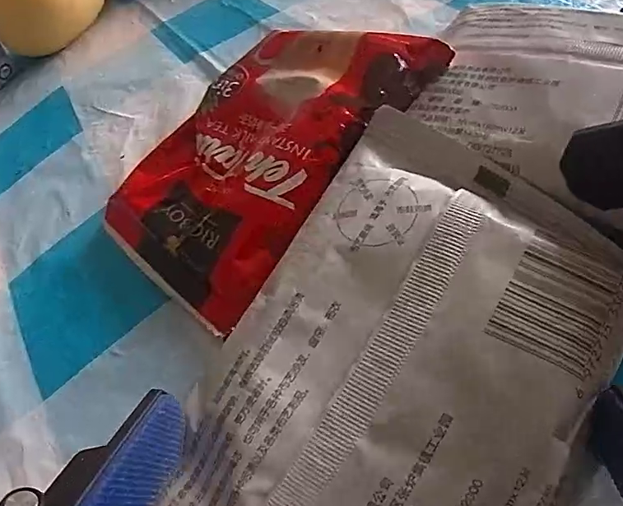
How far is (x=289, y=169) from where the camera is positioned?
14.1 centimetres

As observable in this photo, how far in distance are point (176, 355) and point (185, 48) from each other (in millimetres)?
160

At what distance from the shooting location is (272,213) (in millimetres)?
138

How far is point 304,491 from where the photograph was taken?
0.098 meters

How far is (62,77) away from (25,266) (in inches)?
5.14

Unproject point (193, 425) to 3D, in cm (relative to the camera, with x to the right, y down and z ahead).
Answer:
(-3.0, 4.1, 11.6)

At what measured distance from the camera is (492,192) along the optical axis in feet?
0.390

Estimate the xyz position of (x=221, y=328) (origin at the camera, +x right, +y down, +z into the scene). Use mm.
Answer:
(-25, 20, 136)

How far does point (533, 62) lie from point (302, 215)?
3.22 inches

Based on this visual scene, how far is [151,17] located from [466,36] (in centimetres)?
19.2

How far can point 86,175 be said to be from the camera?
19.3cm

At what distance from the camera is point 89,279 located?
162 millimetres

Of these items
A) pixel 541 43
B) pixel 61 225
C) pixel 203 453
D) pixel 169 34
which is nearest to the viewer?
pixel 203 453

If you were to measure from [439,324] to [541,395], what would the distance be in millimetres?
27

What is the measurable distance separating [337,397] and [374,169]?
6.0 centimetres

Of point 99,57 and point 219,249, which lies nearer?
point 219,249

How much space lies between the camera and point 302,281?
0.405 ft

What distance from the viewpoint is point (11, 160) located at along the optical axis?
0.711ft

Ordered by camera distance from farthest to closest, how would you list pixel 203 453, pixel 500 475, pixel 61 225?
pixel 61 225 > pixel 203 453 > pixel 500 475

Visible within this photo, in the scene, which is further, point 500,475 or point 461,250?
point 461,250

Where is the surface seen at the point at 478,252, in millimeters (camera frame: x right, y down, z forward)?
(38, 0, 111)

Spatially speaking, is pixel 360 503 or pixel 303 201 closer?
pixel 360 503

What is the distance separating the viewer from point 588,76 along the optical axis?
118 mm
